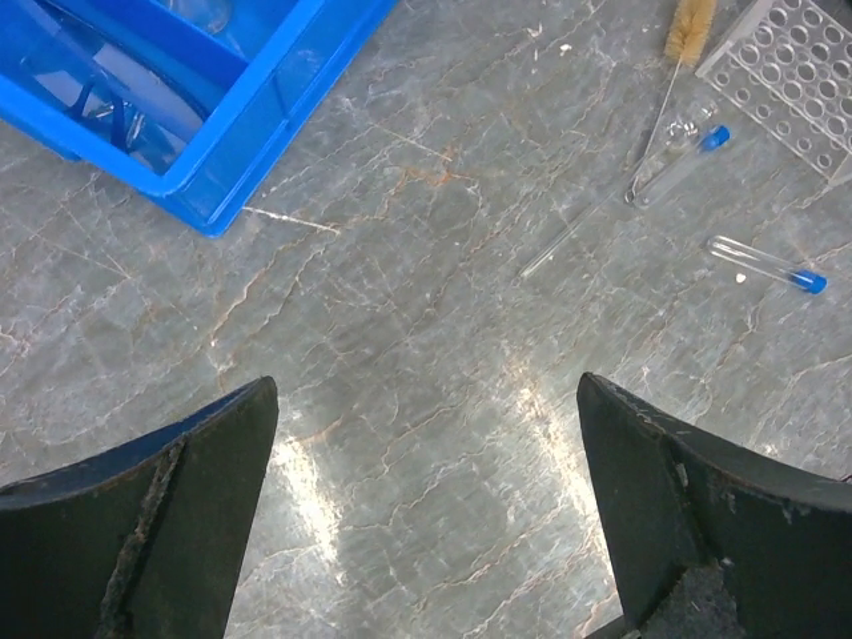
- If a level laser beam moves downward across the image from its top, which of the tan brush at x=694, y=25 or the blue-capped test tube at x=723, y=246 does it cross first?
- The tan brush
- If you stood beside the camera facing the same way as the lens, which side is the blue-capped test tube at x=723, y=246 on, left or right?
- Right
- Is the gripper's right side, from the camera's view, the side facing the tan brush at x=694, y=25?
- Yes
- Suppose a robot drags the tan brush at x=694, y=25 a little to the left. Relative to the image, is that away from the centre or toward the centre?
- Toward the centre
